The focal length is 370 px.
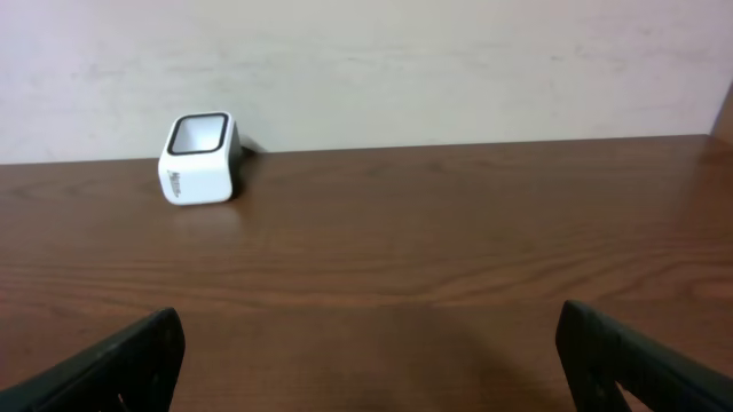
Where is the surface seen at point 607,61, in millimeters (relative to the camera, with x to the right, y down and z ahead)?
(347, -203, 522)

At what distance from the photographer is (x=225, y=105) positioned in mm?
570

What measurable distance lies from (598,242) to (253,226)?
14.76 inches

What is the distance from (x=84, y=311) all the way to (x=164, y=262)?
8.0 centimetres

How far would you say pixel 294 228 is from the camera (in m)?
0.43

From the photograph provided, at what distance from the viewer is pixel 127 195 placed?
0.54 metres

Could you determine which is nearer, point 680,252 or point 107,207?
point 680,252

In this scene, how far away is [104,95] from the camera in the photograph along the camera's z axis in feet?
1.86

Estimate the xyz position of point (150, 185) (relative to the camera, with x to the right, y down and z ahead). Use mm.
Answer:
(-320, -28, 556)

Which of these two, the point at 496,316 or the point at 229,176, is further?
the point at 229,176

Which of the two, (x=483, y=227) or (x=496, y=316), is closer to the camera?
(x=496, y=316)

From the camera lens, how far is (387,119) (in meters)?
0.57

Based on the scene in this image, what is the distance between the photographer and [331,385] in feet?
0.86

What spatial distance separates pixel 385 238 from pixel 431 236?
1.95 inches

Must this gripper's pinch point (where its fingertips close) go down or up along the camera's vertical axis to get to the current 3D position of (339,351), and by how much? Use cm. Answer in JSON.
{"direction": "down", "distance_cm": 7.8}

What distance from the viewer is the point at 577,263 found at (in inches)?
13.78

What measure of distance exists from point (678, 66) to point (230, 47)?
63.8 cm

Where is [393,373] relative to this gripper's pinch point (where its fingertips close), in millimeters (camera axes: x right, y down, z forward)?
(22, 87, 172)

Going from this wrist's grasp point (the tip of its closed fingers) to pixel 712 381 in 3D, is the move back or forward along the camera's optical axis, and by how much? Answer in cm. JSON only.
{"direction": "back", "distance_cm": 3.5}

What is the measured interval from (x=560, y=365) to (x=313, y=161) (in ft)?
1.41

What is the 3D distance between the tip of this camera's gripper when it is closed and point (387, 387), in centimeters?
18.8

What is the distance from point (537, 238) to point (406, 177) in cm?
19.4

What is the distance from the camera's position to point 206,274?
374mm

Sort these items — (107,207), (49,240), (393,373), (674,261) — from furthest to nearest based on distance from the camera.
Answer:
(107,207)
(49,240)
(674,261)
(393,373)

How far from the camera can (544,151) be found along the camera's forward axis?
0.56 metres

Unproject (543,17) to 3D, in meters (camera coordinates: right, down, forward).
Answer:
(0.242, -0.251, 0.495)

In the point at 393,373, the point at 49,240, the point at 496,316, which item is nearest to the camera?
the point at 393,373
